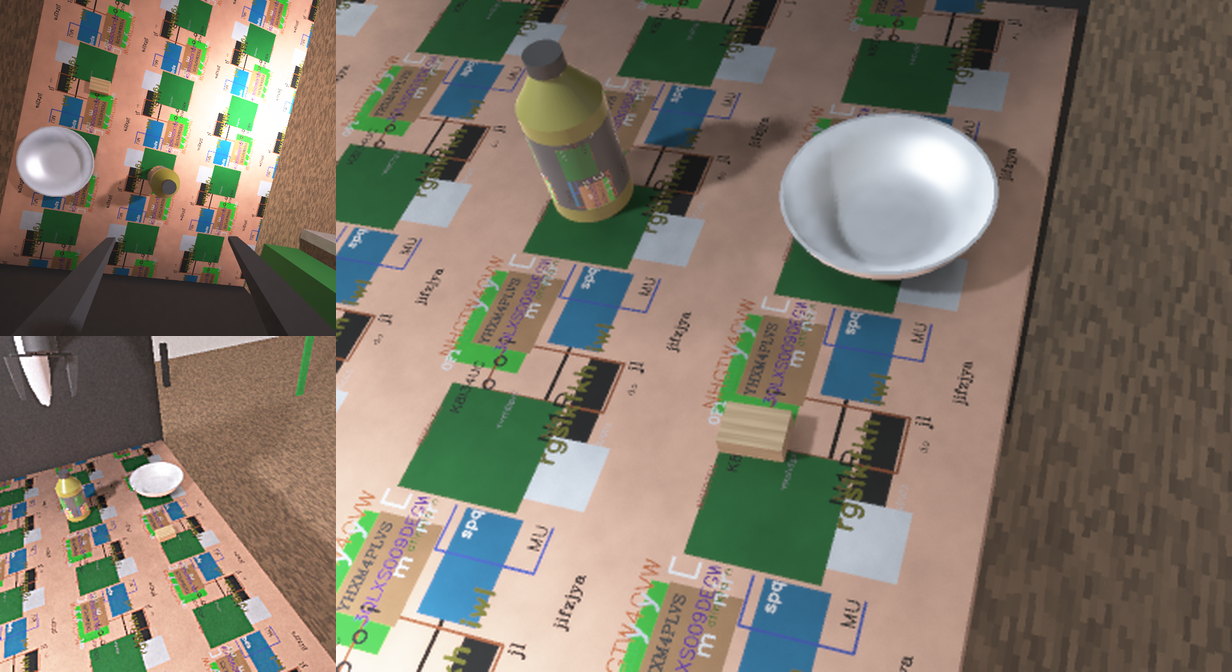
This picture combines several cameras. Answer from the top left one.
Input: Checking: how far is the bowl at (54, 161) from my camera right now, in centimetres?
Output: I'd say 43.2 centimetres.
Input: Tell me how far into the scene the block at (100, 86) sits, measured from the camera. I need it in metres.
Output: About 0.426 metres.
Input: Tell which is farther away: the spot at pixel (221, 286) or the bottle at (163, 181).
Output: It's the spot at pixel (221, 286).
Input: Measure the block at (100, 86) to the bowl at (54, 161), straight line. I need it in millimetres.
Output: About 223 millimetres, straight-line.
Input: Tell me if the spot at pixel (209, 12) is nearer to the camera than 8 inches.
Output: No
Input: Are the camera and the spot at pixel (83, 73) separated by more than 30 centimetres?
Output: Yes
